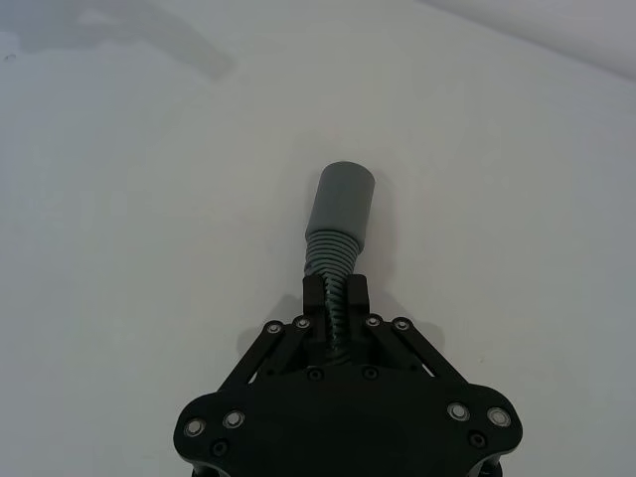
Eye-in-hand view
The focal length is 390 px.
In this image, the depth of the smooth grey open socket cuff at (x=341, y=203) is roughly 0.169 m.
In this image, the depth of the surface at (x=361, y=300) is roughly 0.155 m.
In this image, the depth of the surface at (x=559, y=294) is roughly 0.161 m.
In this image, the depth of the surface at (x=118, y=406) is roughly 0.155 m.
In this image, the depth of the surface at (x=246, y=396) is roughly 0.109 m.
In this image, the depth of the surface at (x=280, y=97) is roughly 0.215 m.
